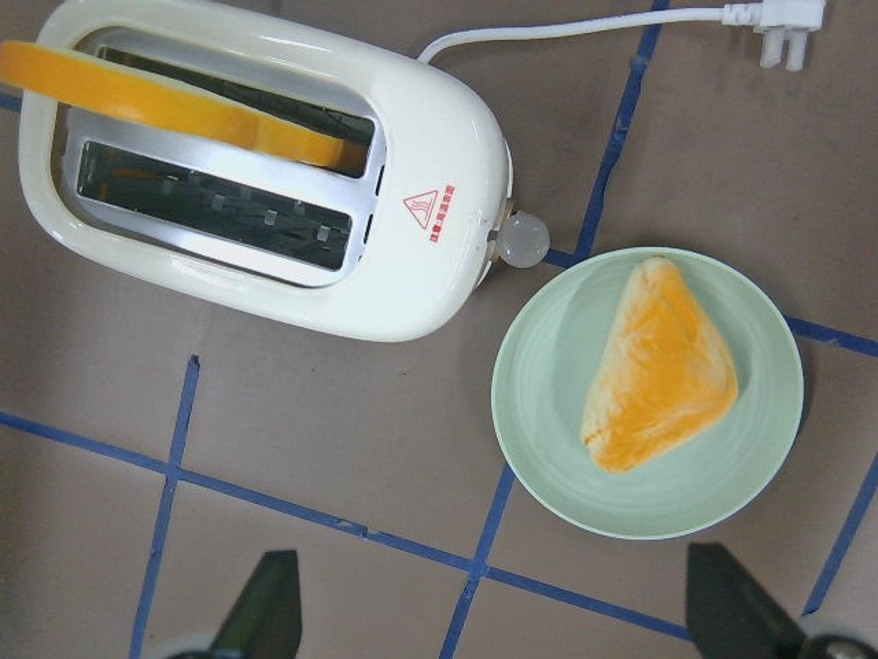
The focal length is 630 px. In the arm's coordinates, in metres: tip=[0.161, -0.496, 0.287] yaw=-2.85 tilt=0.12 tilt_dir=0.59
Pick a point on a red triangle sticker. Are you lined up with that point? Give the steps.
Red triangle sticker: at (419, 205)
Going straight down, the gripper lands at: (507, 365)
Error right in the picture ≈ -0.037 m
Error up in the picture ≈ 0.097 m
Picture right, in the arm's axes = (cos(yaw), sin(yaw)) = (cos(-2.85), sin(-2.85)) = (-0.958, -0.287)
Picture up, in the arm's axes = (-sin(yaw), cos(yaw)) = (0.287, -0.958)
Move = error right × picture right + error up × picture up = -0.037 × (-0.958, -0.287) + 0.097 × (0.287, -0.958) = (0.063, -0.082) m
Goal = tip + move = (0.161, -0.496) + (0.063, -0.082) = (0.224, -0.578) m
Distance to move = √(0.063² + (-0.082)²) = 0.103 m
Lined up (within 0.02 m)? 0.103 ≥ 0.02, so no
